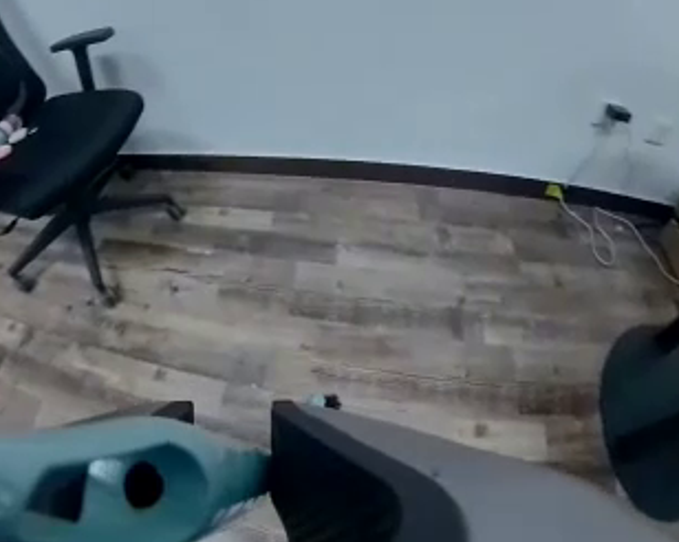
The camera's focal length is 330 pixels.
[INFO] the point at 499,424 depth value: 80.4 cm
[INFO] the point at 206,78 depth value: 90.6 cm
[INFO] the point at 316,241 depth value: 106.7 cm
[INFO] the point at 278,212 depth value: 112.4 cm
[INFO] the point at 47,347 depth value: 74.9 cm
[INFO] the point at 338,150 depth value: 115.3 cm
